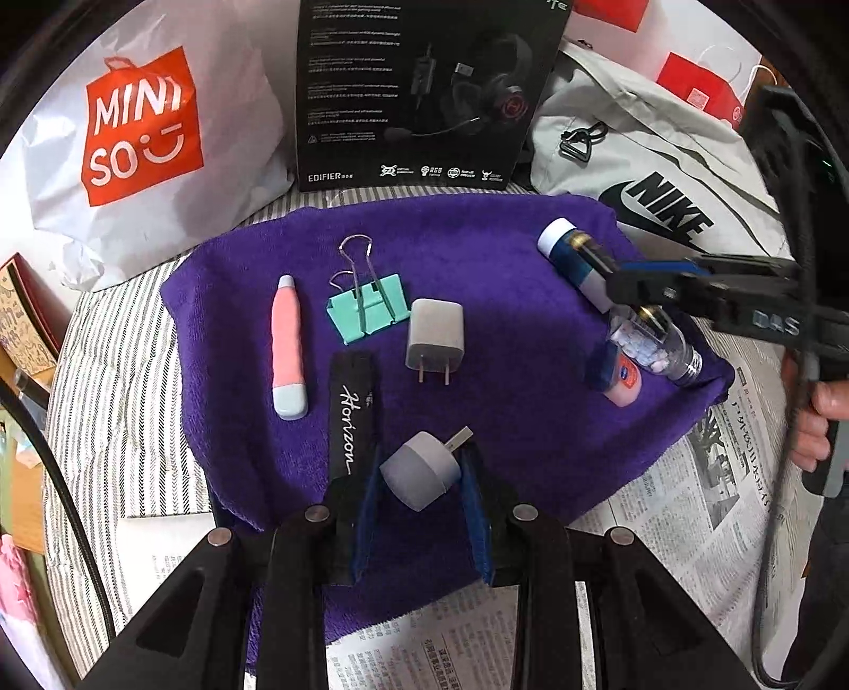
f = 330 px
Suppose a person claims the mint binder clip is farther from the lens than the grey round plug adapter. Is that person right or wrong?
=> right
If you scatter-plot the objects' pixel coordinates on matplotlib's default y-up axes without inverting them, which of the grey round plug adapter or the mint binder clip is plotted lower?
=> the mint binder clip
